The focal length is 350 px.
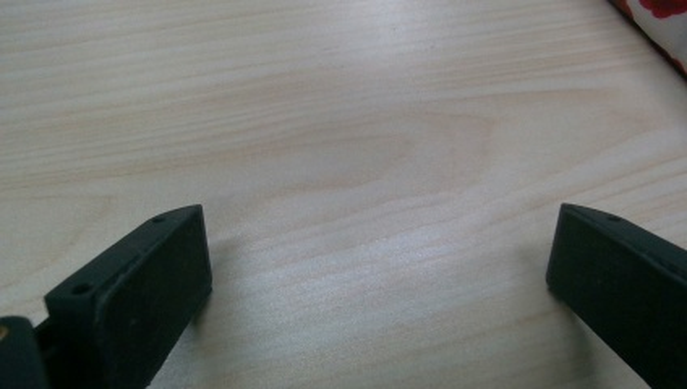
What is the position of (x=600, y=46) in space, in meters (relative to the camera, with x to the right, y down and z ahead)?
(0.104, -0.060, 0.141)

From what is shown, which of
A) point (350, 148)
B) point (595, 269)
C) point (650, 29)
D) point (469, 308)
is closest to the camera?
point (595, 269)

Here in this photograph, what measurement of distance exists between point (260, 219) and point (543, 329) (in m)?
0.083

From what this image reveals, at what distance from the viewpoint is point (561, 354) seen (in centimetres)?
8.8

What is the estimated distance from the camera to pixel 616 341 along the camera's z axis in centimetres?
6.9

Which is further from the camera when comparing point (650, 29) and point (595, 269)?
point (650, 29)

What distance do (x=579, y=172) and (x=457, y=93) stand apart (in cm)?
4.9

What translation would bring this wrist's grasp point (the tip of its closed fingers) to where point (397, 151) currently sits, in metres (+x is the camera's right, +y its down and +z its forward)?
(0.008, -0.022, 0.004)

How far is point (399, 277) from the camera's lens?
97mm

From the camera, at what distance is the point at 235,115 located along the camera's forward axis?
12.4cm

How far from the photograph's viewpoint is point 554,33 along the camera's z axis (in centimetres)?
14.4

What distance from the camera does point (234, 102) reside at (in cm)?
12.6

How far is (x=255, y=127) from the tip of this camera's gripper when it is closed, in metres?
0.051

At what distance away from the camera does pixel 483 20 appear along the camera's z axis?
0.147 m

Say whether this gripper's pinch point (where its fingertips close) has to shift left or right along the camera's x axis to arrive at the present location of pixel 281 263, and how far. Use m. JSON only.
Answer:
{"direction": "left", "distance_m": 0.027}

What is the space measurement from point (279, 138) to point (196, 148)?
2.8cm

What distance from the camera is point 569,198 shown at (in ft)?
0.359

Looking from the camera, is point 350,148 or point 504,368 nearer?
point 504,368

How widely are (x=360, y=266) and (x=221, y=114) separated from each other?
0.239 ft

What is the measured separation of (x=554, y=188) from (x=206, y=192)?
0.360 feet

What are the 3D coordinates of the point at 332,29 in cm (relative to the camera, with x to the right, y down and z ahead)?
(-0.4, -6.8, 14.4)

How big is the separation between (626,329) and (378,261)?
55 mm

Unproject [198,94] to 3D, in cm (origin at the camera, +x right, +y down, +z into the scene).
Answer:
(-5.3, -3.7, 12.8)

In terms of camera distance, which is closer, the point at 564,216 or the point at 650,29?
the point at 564,216

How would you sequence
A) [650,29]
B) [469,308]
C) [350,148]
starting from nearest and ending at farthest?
[469,308] < [350,148] < [650,29]

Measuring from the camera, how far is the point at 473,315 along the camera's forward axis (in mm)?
93

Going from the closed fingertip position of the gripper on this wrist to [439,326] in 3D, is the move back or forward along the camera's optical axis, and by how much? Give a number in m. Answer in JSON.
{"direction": "back", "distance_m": 0.022}
